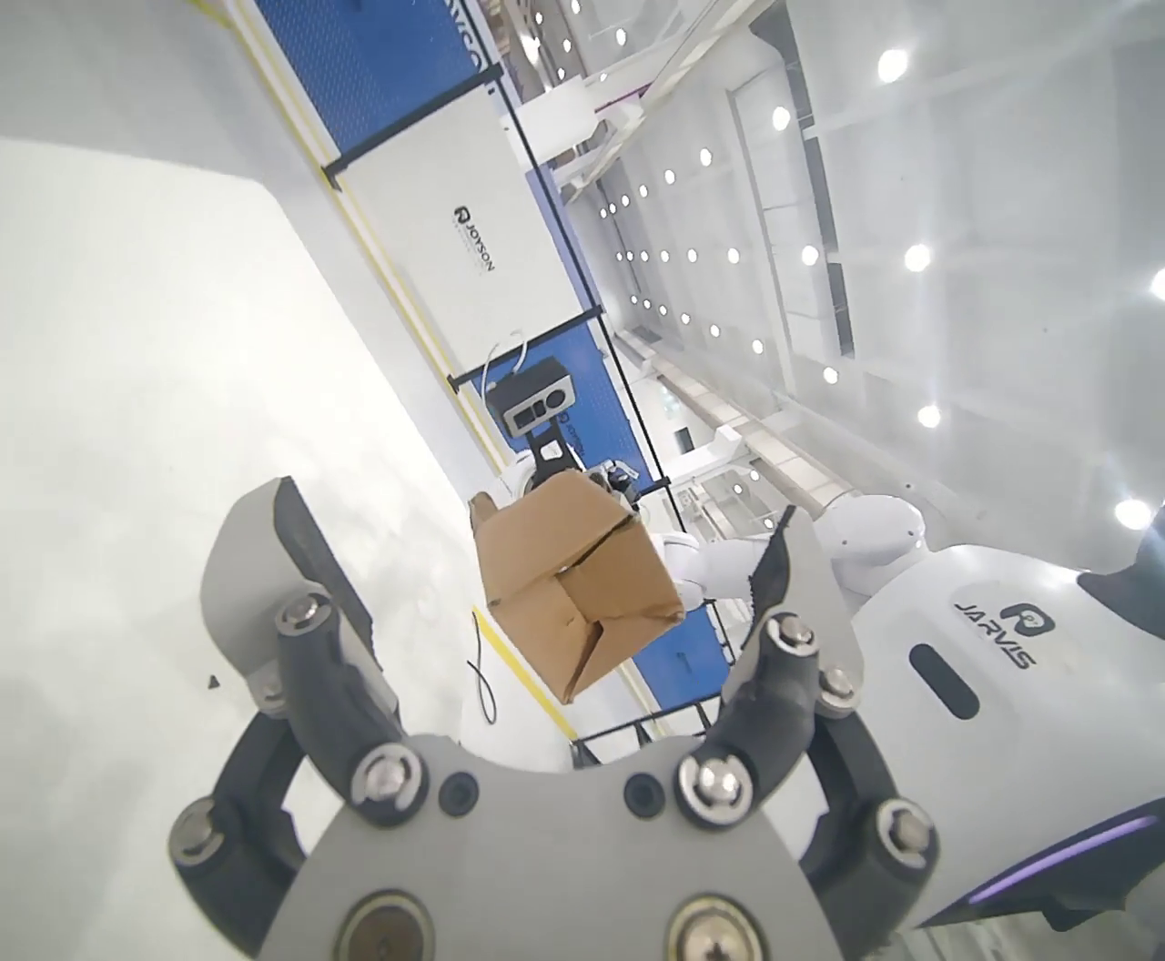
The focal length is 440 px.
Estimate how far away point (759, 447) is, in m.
6.266
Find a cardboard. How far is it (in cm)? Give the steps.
Pixel: (580, 591)
Endpoints: (495, 619), (636, 515)
Size in the image = √((636 − 495)² + (619 − 515)²) = 175 px
Physical size ≈ 8.6 cm
Depth = focal length × physical size ÷ size in the image = 440 × 8.6 ÷ 175 = 21.6 cm
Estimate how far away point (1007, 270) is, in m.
3.073
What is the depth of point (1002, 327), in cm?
328.7
